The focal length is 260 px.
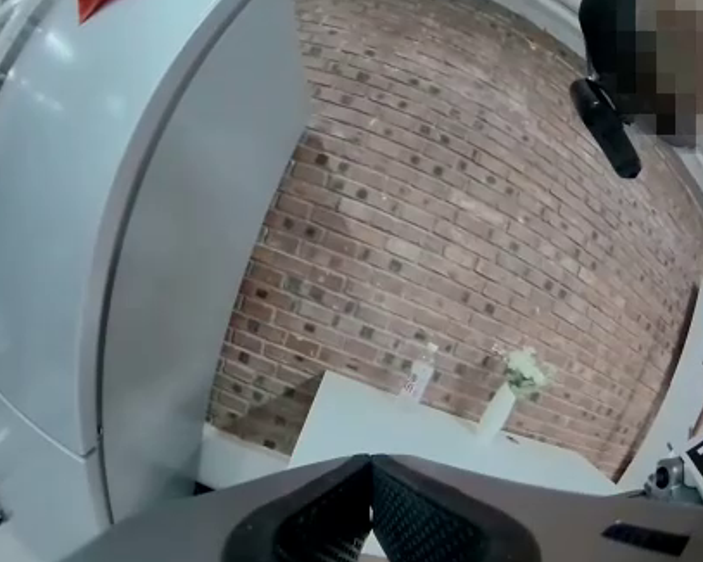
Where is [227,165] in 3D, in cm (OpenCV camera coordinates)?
(-23.1, -22.2, 46.2)

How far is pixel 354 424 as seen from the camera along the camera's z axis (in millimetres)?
547

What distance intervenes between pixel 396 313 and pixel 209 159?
64.8 centimetres

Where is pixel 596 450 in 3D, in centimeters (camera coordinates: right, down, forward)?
(125.5, 80.8, 82.4)

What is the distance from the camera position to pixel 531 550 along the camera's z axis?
32 mm

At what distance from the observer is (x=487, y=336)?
827 mm

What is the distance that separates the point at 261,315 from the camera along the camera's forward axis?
0.82m

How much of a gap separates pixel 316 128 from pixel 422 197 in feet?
1.36

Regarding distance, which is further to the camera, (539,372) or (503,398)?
(503,398)

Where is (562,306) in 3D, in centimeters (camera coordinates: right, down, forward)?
(80.8, 7.2, 83.0)

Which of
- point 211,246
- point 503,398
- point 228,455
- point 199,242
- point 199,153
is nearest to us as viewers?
point 199,153

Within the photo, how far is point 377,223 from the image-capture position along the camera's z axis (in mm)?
828

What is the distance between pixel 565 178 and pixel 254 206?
111.1 centimetres

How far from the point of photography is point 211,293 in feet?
1.94

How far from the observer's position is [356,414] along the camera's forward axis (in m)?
0.60

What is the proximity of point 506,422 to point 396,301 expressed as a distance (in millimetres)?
668

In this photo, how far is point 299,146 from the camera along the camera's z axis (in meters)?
0.83

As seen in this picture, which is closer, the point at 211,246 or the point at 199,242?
the point at 199,242

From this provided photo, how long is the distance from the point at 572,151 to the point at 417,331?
988mm

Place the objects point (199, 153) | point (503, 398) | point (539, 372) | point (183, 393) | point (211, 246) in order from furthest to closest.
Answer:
point (503, 398) → point (539, 372) → point (183, 393) → point (211, 246) → point (199, 153)

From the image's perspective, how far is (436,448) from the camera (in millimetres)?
553

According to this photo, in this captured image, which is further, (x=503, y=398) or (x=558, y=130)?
(x=558, y=130)

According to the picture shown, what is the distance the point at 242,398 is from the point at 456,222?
950mm
